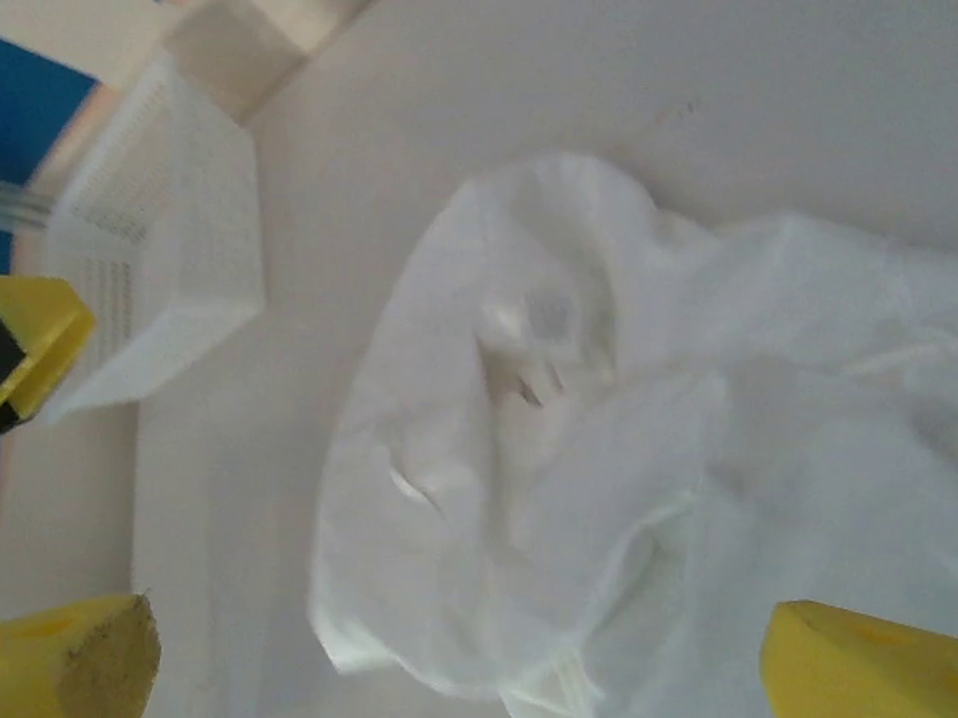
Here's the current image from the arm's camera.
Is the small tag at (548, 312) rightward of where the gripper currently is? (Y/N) Y
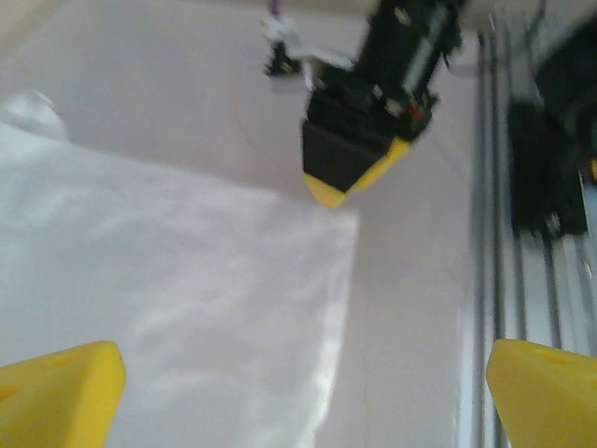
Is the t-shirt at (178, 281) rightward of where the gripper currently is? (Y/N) N
